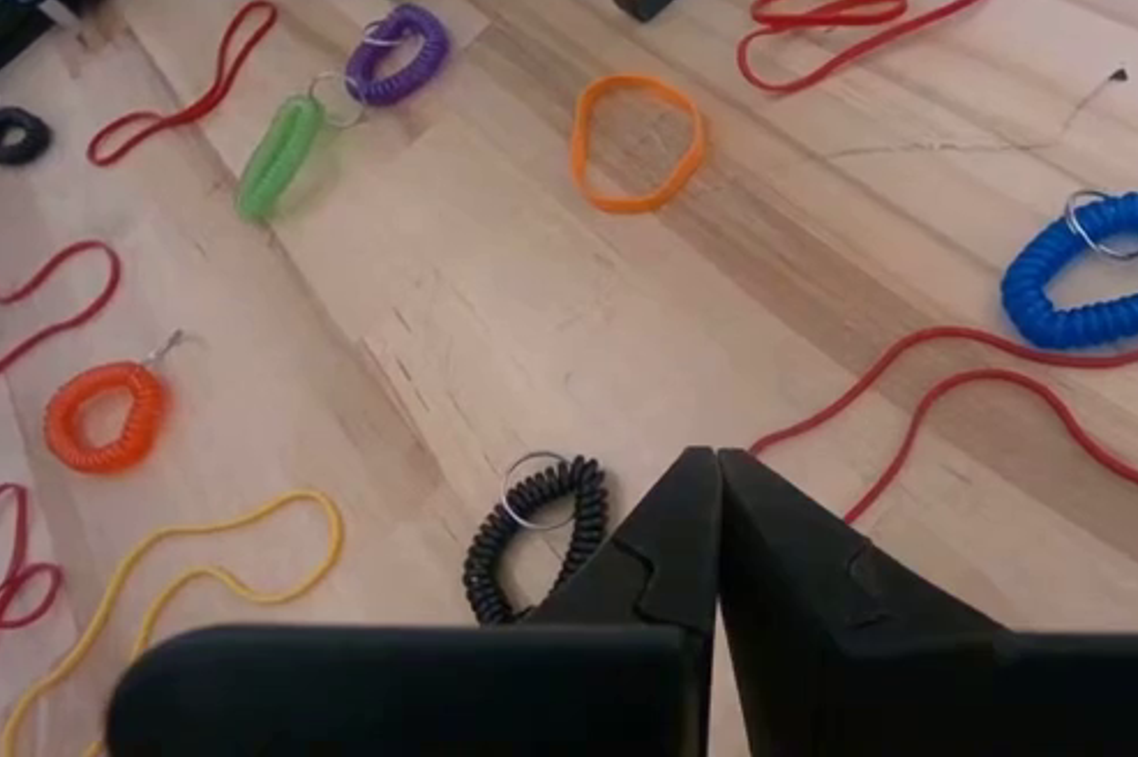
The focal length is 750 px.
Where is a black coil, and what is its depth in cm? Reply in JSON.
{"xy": [575, 478], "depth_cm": 22.1}
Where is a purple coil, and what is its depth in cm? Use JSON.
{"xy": [412, 21], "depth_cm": 34.7}
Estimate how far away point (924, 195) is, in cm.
23.1
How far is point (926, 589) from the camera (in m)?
0.065
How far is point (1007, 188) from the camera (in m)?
0.223
